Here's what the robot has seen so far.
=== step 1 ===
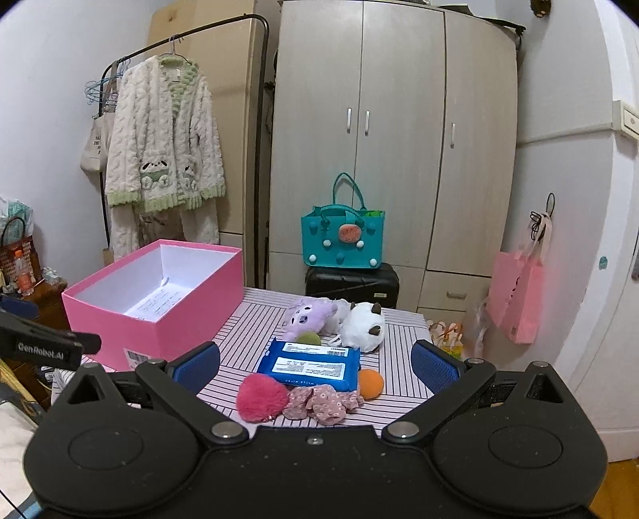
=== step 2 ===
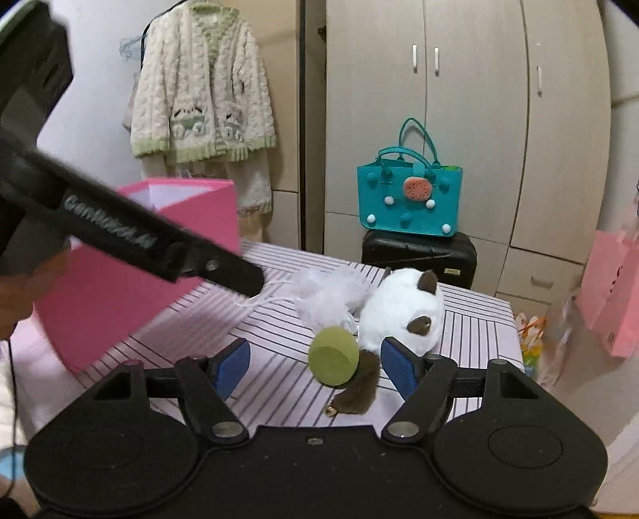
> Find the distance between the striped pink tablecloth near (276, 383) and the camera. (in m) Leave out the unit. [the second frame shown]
0.225
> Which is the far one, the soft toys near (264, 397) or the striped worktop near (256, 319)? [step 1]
striped worktop
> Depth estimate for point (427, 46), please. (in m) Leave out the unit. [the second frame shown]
0.696
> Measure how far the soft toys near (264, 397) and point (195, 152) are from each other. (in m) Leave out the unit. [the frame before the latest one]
1.178
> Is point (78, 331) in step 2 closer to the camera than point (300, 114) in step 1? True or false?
True
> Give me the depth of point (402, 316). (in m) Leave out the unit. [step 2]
0.218
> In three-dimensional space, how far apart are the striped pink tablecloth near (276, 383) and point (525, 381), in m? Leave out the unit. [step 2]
0.190
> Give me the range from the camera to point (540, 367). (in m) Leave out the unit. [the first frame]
0.074
